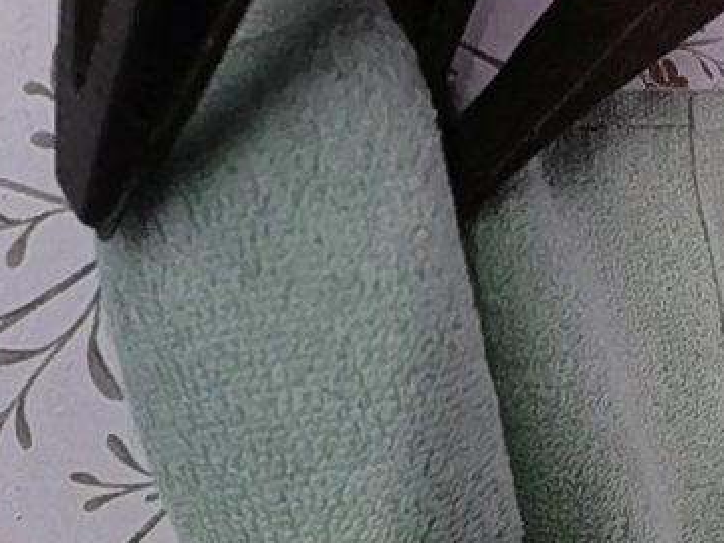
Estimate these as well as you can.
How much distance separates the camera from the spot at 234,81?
That's 7.9 cm.
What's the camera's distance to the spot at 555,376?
11.0 cm or so.
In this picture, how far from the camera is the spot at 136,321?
8.0 cm or so.
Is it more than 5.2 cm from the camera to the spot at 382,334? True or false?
true
